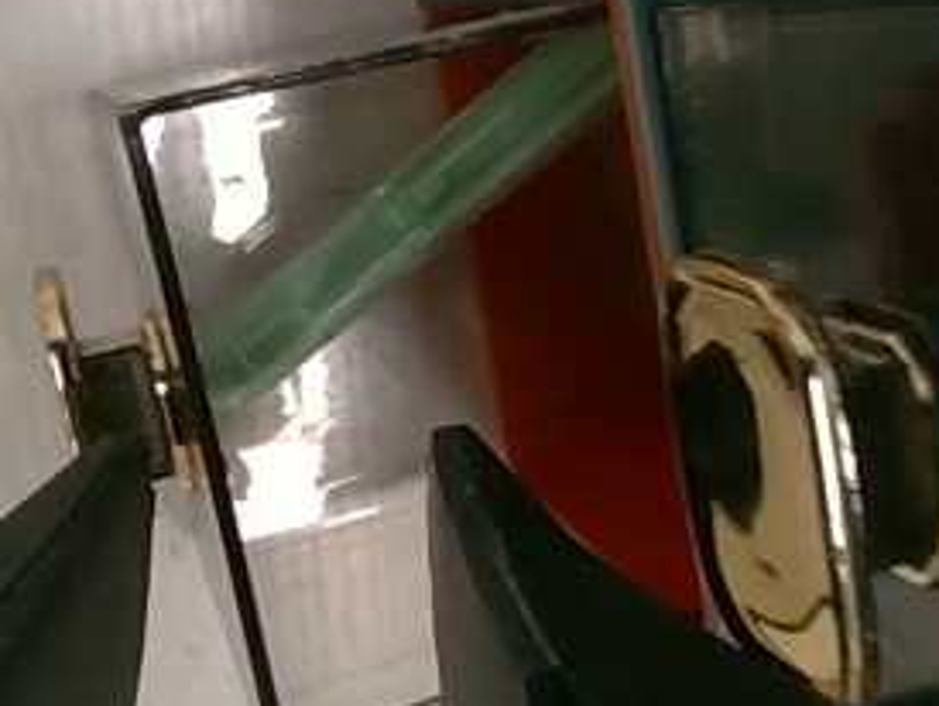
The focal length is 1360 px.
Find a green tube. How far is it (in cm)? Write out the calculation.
Pixel: (478, 159)
Edges: (382, 185), (437, 250)
Size in pixels = √((437 - 382)² + (250 - 185)²) = 85 px
Real size ≈ 1.2 cm
Depth = focal length · real size / size in pixels = 1360 · 1.2 / 85 = 19.2 cm
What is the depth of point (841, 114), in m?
0.111
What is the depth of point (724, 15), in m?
0.126
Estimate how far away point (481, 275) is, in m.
0.225
